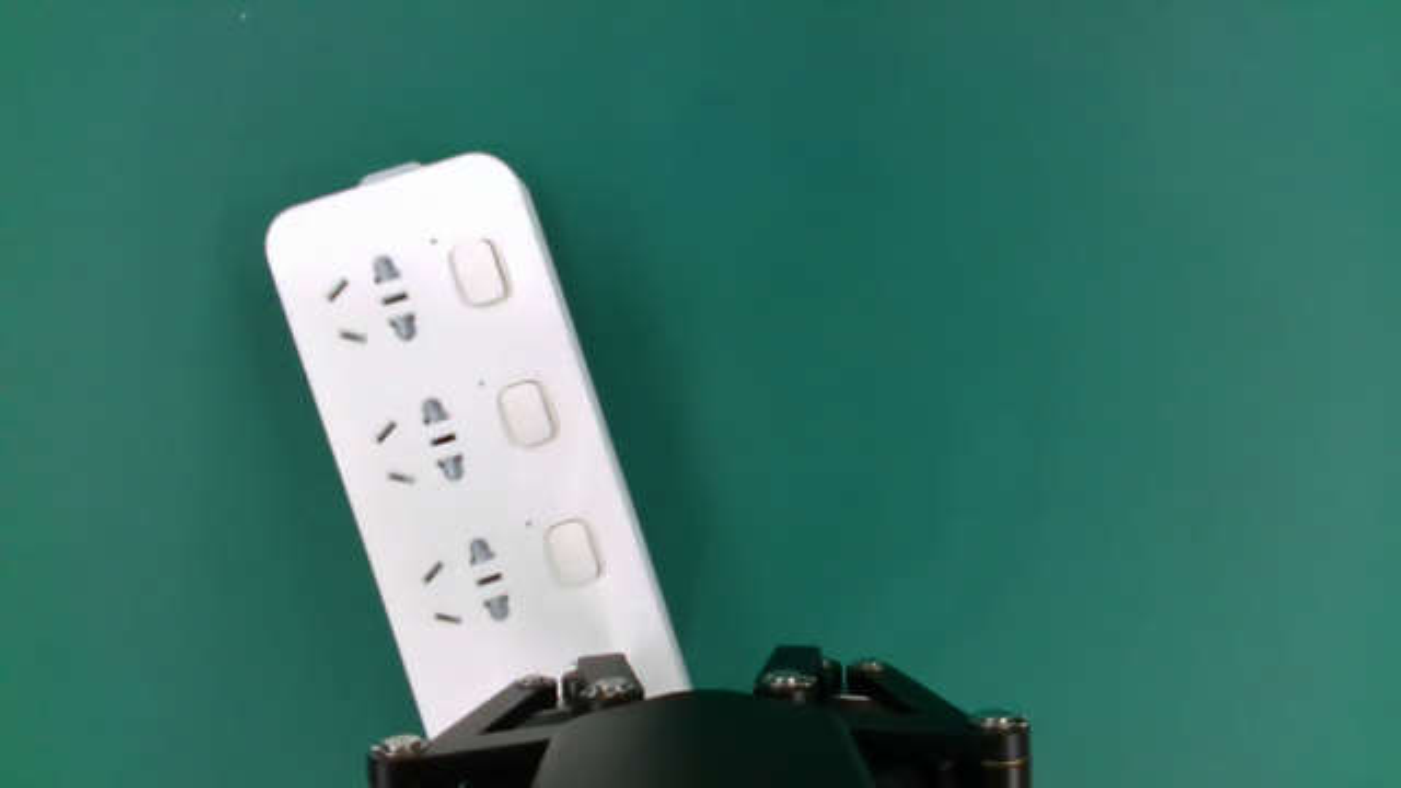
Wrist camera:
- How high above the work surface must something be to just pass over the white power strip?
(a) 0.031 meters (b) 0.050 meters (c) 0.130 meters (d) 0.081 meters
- (a)
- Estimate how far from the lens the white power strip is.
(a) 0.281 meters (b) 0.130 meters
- (a)
